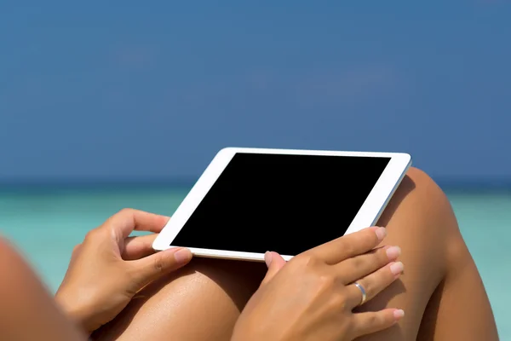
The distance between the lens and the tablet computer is 85 centimeters.
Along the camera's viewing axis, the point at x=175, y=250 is 83 centimeters out.
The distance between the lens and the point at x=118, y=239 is 89 centimeters.
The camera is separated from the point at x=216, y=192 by 91 centimeters.
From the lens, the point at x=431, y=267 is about 82 centimeters away.
